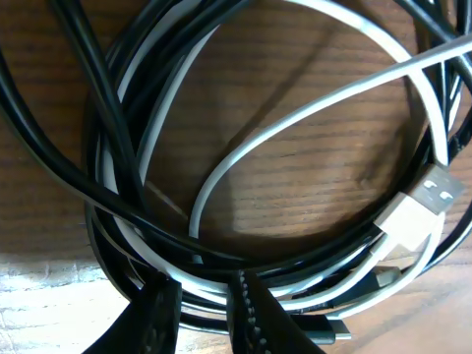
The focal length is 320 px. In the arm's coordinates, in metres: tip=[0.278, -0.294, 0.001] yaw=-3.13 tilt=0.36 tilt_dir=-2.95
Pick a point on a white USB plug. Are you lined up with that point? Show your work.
White USB plug: pixel (427, 203)
Where the gripper would land: (200, 289)
Offset right in the picture ≈ 0.070 m
Offset up in the picture ≈ 0.023 m
Picture right, in the arm's axes = (cos(yaw), sin(yaw)) = (cos(-3.13), sin(-3.13)) = (-1.000, -0.012)
Picture up, in the arm's axes = (-sin(yaw), cos(yaw)) = (0.012, -1.000)
Move = offset right * picture right + offset up * picture up = 0.070 * (-1.000, -0.012) + 0.023 * (0.012, -1.000) = (-0.070, -0.024) m
New position = tip + move = (0.278, -0.294) + (-0.070, -0.024) = (0.208, -0.318) m
Distance to move = sqrt((-0.070)^2 + (-0.024)^2) = 0.074 m
Lined up (within 0.02 m)? 0.074 >= 0.02, so no
